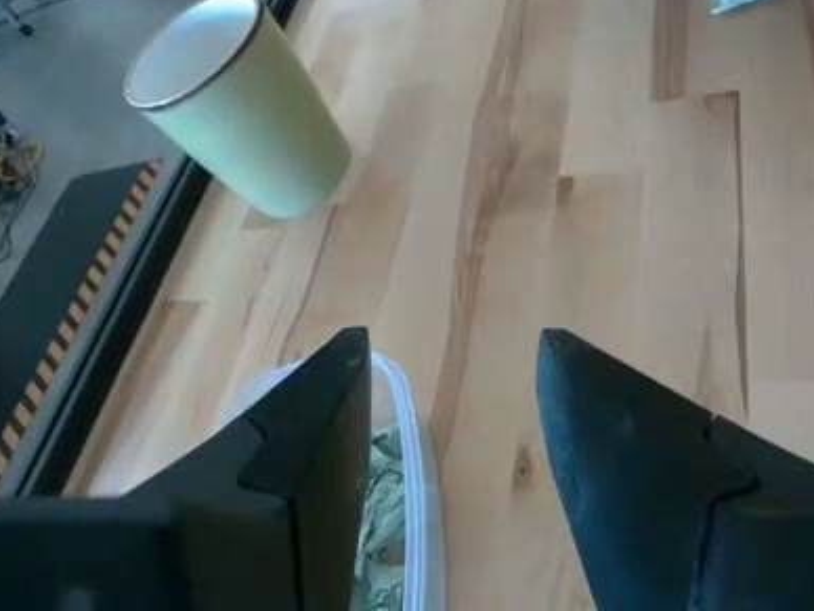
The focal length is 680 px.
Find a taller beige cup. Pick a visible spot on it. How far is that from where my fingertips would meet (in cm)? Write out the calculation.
Where the fingertips would meet: at (457, 358), depth ≈ 11.0 cm
Taller beige cup: at (223, 89), depth ≈ 36.1 cm
Forward = object depth − fingertip depth = 36.1 − 11.0 = 25.1 cm
Right of the fingertips ≈ -10.1 cm
Down from the fingertips ≈ -9.9 cm
Distance = √(forward² + right² + down²) = √(25.1² + (-10.1)² + (-9.9)²) = 28.8 cm
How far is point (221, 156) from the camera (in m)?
0.396
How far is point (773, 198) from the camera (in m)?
0.295
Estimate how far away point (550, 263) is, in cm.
33.1
